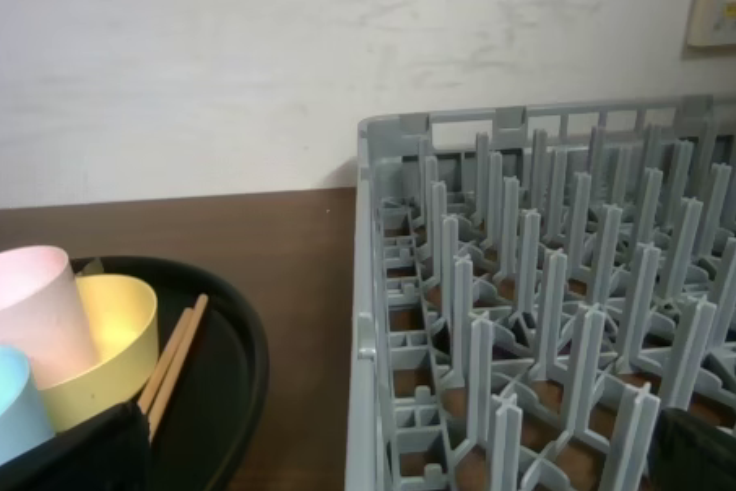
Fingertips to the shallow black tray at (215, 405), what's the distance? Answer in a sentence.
The gap from the gripper tips to the shallow black tray at (215, 405) is around 26.8 centimetres.
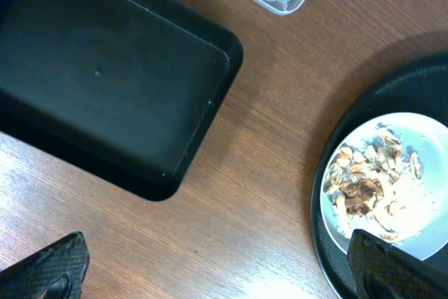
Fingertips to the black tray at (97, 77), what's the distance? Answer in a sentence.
The gap from the gripper tips to the black tray at (97, 77) is around 26.3 centimetres.
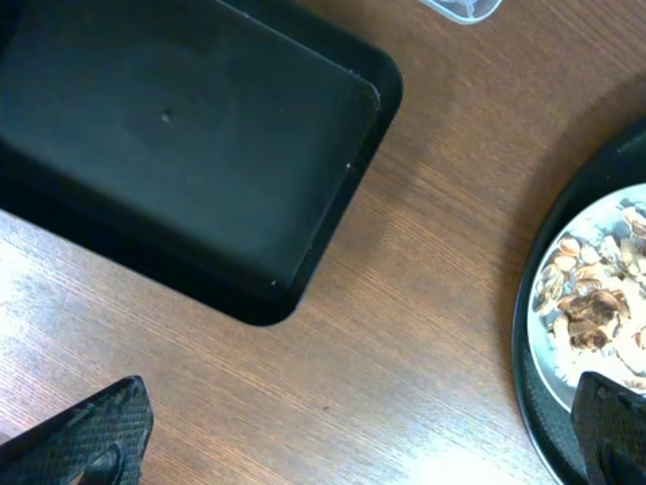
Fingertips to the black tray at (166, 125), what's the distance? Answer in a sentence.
The gap from the gripper tips to the black tray at (166, 125) is around 26.3 centimetres.
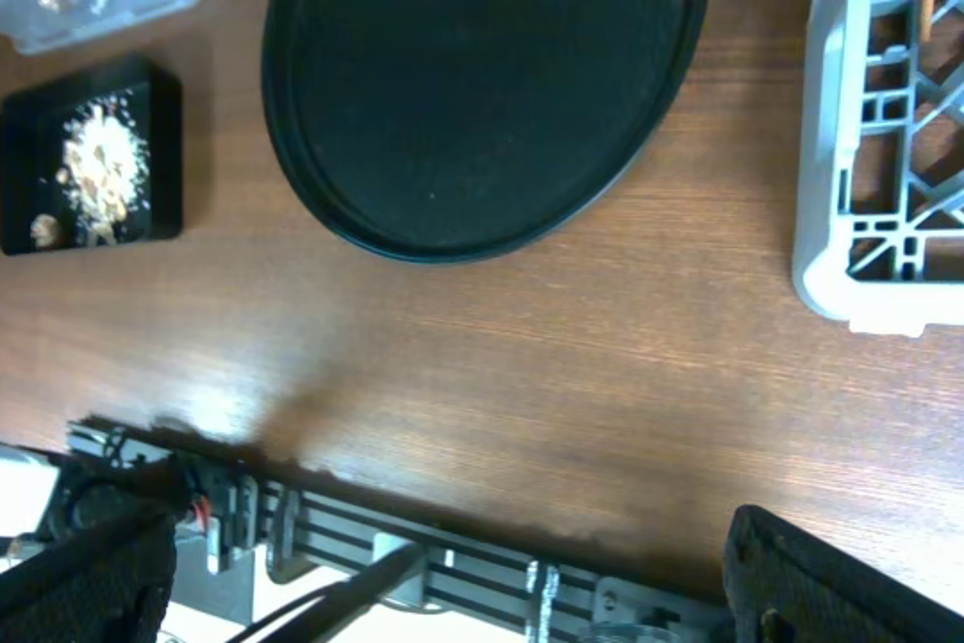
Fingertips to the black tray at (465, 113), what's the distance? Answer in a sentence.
The gap from the gripper tips to the black tray at (465, 113) is around 40.1 centimetres.
